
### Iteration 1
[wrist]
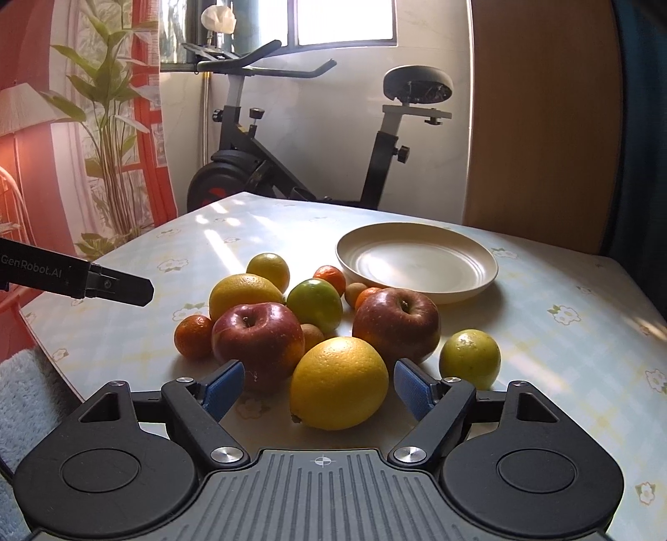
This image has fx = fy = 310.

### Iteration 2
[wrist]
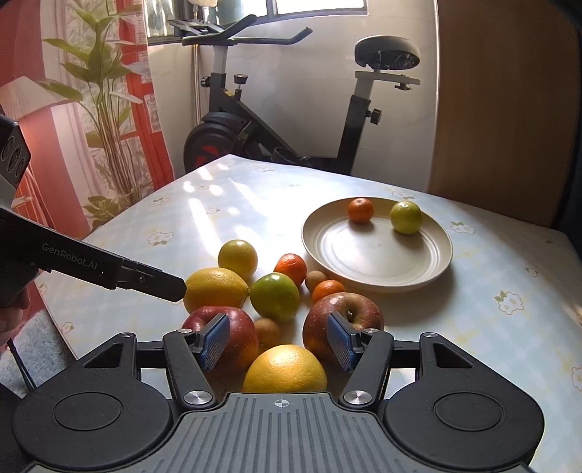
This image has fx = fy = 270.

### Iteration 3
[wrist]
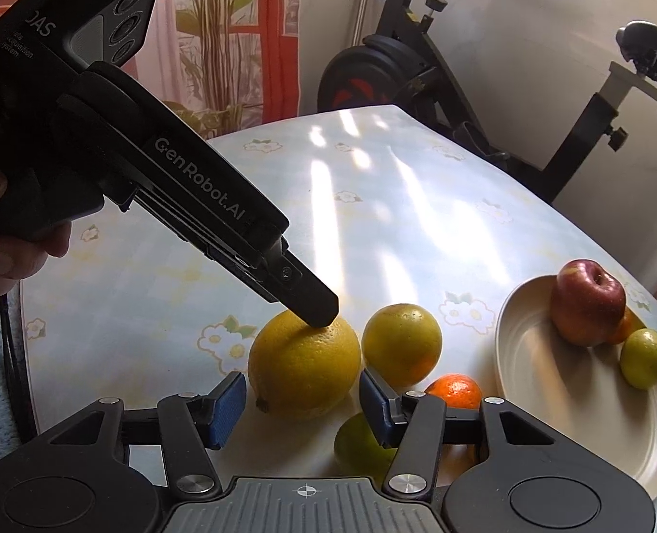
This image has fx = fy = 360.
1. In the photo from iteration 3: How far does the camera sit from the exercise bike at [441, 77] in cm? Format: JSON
{"value_cm": 78.3}
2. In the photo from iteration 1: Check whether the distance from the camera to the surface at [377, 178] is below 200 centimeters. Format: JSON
{"value": true}
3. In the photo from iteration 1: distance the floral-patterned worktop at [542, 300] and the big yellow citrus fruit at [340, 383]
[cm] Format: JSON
{"value_cm": 29.0}
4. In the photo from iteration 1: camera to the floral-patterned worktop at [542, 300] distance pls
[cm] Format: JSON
{"value_cm": 30.1}
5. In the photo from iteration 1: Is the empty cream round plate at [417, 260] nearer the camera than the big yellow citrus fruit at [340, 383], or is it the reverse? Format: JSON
{"value": "big yellow citrus fruit"}
